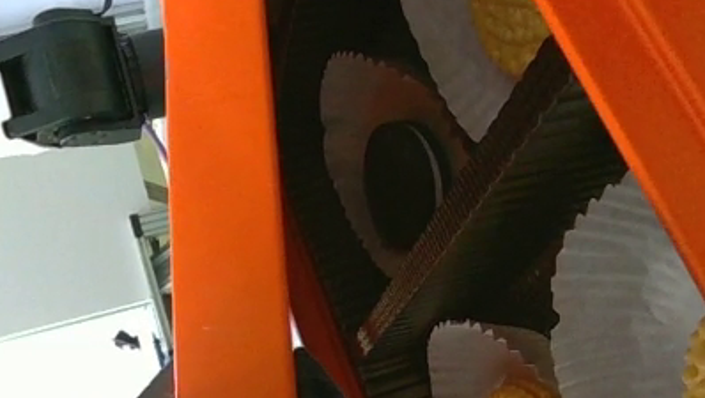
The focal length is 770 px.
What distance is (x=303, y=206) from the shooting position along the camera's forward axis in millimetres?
310

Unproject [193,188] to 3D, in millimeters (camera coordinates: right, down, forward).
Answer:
(-24, -2, 113)

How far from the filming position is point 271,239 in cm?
11.1

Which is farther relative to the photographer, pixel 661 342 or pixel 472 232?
pixel 472 232

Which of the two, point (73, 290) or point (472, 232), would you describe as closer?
point (472, 232)

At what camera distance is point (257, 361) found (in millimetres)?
105

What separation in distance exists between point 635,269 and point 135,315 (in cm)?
218.6

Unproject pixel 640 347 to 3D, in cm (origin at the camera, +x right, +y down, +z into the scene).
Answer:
(7.4, 3.9, 20.6)

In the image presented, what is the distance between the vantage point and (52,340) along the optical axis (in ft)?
7.049

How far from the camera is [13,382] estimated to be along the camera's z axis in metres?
2.102

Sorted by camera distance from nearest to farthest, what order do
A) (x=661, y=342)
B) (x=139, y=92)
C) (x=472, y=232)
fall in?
1. (x=661, y=342)
2. (x=472, y=232)
3. (x=139, y=92)

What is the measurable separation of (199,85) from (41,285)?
2.229m

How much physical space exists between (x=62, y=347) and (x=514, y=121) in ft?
7.271

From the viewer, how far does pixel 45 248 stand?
216.4cm

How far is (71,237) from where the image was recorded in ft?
7.229

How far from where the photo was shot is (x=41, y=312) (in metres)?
2.130

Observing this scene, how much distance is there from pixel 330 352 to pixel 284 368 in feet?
0.566

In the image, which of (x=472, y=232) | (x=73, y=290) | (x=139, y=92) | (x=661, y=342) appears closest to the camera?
(x=661, y=342)

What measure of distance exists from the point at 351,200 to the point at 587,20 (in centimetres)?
19.4

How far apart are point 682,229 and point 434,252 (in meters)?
0.124

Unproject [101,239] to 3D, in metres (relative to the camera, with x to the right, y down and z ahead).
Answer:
(-0.759, 0.122, 2.242)

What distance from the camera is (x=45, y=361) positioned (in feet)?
7.025

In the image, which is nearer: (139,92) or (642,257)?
(642,257)
